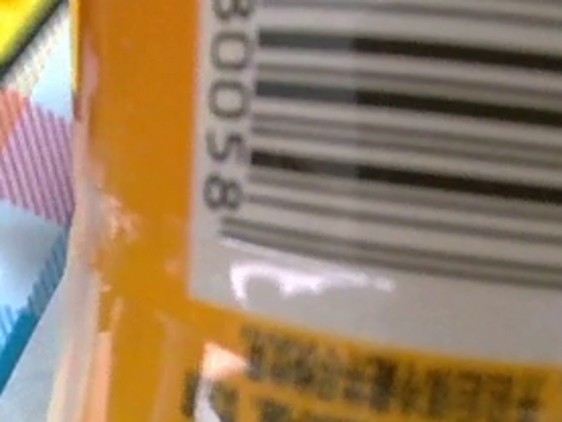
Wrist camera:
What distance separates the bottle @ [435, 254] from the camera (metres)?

0.053 m.

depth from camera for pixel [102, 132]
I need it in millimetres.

65 mm.

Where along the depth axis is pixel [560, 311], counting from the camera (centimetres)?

5.3 cm.

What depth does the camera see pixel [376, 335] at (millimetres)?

53 mm.

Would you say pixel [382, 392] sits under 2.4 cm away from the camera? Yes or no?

No.

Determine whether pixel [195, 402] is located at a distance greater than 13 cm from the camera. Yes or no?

No.

